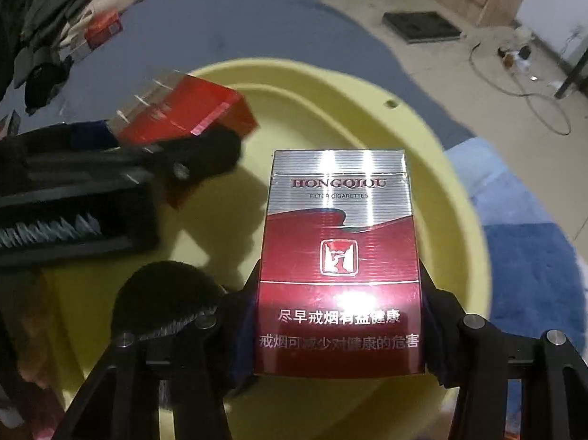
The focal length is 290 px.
In reality, the red-and-white box near column 339, row 306 is 0.06 meters wide.
In this image, the depth of the red-and-white box near column 339, row 306 is roughly 0.10 meters.
